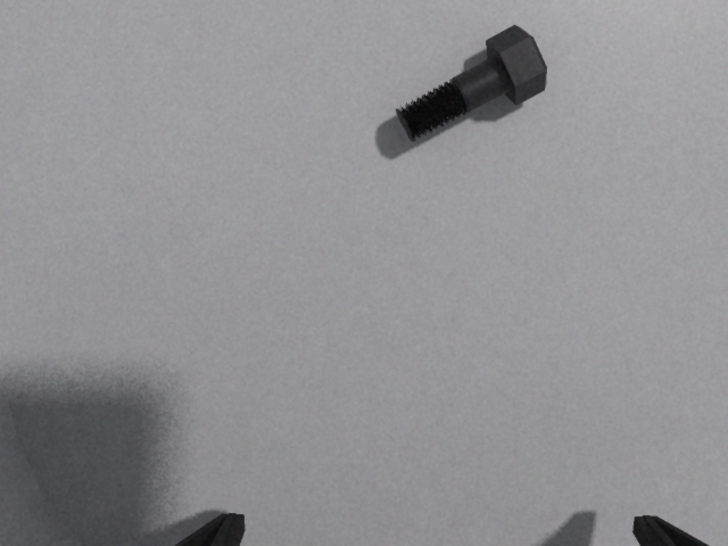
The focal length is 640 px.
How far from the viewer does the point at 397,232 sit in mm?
142

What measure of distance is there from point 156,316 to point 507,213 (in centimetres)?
8.2

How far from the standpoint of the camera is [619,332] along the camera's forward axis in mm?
146

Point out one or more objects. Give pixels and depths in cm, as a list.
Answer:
- bolt (481, 83): 12.5 cm

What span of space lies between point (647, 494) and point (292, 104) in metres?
0.126

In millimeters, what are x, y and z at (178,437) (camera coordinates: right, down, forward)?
(-44, 39, 152)

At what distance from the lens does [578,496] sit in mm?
154

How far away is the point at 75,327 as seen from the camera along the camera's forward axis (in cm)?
14.6

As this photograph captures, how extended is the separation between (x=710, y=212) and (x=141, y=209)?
12.6 cm

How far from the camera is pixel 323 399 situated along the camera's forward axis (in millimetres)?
150

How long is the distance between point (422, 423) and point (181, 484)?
2.34 inches

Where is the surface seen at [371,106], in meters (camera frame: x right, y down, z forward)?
(0.002, -0.036, 0.136)

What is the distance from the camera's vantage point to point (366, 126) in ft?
0.449

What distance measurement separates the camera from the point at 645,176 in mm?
139

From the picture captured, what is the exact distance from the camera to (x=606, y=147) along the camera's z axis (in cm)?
13.7
